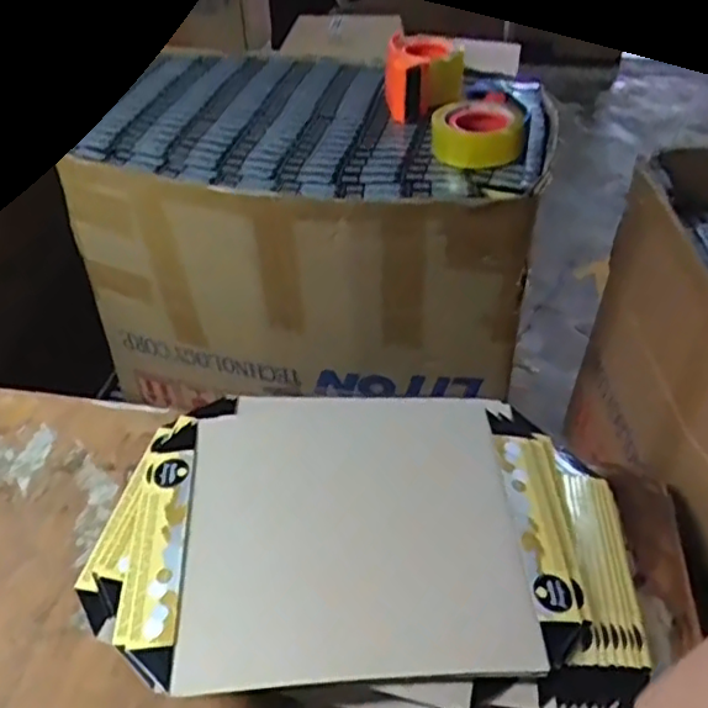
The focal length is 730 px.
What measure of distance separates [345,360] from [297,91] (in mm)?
397

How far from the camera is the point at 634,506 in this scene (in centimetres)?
73.5

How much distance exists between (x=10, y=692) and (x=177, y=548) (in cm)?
17.5

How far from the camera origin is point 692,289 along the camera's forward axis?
0.742 m

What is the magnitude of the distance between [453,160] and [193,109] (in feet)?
1.192

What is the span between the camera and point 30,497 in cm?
71.7

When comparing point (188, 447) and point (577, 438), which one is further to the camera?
point (577, 438)

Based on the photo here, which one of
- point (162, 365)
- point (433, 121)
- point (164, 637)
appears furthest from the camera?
point (162, 365)

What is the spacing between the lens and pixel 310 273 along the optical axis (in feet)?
2.956

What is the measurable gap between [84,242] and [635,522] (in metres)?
0.769

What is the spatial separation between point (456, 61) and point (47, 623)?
864 mm

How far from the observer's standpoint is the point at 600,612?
1.880 feet

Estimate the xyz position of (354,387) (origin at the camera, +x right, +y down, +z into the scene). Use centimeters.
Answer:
(0.1, 4.9, 105.4)

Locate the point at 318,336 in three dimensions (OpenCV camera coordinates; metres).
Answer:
(-0.048, -0.024, 0.992)

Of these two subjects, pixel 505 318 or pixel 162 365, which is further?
pixel 162 365

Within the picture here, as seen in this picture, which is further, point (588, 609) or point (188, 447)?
point (188, 447)

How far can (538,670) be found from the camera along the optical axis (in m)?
0.511

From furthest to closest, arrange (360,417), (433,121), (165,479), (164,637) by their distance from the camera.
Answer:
1. (433,121)
2. (360,417)
3. (165,479)
4. (164,637)

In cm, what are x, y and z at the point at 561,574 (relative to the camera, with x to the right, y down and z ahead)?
(16.4, 17.4, 57.4)

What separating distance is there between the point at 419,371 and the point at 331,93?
42.6 centimetres

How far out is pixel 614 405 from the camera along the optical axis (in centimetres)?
100.6

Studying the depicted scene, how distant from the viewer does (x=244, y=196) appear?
2.649 ft

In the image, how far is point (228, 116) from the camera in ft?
3.231
